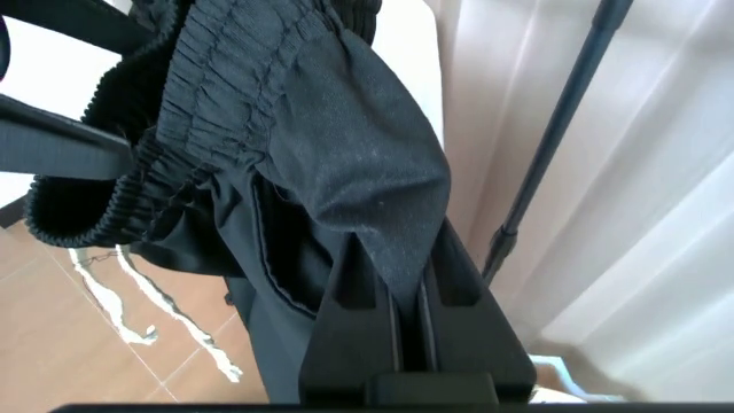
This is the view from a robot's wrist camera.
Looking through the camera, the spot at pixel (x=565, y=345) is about 43.4 inches away.
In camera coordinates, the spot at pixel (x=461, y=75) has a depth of 30.5 inches.
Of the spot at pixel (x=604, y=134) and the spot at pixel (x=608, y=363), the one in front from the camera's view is the spot at pixel (x=604, y=134).
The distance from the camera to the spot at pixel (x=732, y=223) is 23.3 inches.
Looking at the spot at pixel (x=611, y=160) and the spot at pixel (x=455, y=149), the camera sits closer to the spot at pixel (x=611, y=160).
